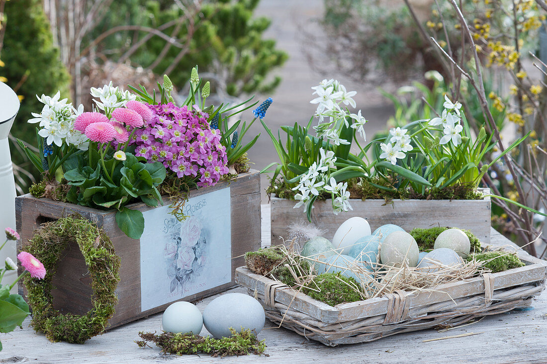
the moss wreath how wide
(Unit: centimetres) 9.0
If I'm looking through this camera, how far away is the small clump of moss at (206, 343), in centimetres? 82.7
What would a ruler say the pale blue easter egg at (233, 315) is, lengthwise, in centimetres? 5.8
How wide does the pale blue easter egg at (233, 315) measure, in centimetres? 4.0
